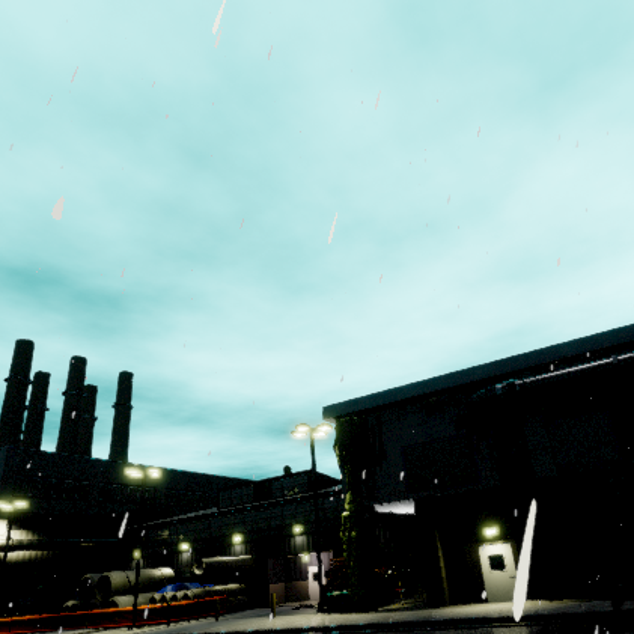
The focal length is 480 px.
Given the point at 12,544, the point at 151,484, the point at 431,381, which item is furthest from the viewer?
the point at 151,484

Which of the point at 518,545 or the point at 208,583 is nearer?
the point at 518,545

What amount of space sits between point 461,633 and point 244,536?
2764cm

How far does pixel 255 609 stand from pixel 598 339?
31.2 metres

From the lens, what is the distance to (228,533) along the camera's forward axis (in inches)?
1568

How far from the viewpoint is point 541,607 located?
1597 centimetres

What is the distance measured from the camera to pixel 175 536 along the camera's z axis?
43.0 m

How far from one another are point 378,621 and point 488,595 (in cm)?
541

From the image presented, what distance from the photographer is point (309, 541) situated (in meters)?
35.2

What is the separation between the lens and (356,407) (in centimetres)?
2572

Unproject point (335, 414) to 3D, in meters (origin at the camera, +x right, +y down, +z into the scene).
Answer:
(1.15, 5.64, 26.30)

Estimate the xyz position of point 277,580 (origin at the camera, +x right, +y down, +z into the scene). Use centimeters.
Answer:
(-297, 2122, 3668)

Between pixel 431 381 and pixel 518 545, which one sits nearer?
pixel 518 545

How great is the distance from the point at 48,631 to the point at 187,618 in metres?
11.7

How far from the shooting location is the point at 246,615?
100 feet

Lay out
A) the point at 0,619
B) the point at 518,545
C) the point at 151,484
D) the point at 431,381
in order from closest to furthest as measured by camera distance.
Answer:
the point at 518,545 → the point at 431,381 → the point at 0,619 → the point at 151,484

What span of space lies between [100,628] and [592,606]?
3097 cm

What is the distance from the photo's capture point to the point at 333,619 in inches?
803

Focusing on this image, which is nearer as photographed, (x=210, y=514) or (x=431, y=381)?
(x=431, y=381)

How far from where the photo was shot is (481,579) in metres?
19.9

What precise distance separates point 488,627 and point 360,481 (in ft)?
35.0

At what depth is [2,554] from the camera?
41270 mm

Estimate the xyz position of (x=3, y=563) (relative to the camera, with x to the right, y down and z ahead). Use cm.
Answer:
(-2452, 1998, 3930)
